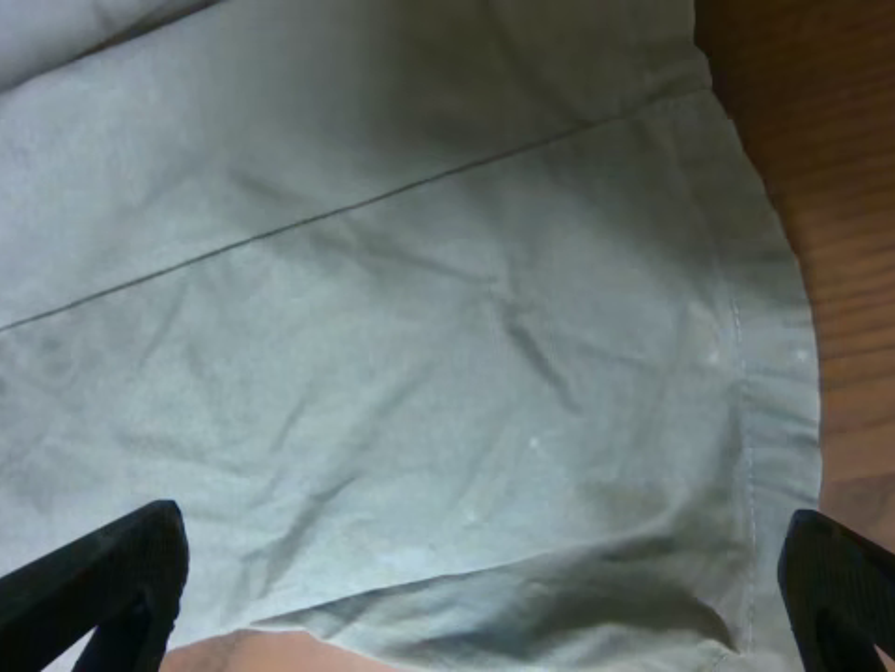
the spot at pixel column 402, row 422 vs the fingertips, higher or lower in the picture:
higher
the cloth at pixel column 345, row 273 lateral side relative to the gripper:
left
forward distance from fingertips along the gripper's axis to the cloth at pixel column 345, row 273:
0.109 m
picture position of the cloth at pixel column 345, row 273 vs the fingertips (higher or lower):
higher
